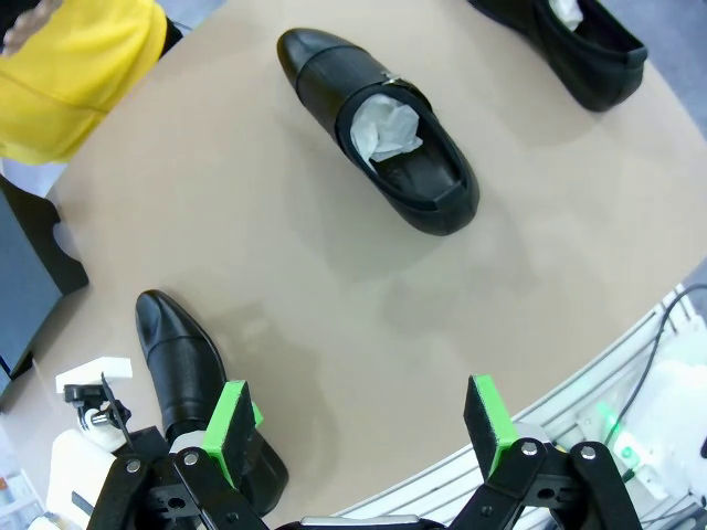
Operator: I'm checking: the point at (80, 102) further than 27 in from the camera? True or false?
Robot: False.
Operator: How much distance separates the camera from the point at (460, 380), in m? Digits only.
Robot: 0.374
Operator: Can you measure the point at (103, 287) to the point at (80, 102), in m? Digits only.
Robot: 0.283
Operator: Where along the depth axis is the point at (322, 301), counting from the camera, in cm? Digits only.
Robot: 40.2
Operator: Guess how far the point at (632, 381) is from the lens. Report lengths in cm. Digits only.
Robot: 43.9
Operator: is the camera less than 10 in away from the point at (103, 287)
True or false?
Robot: False.
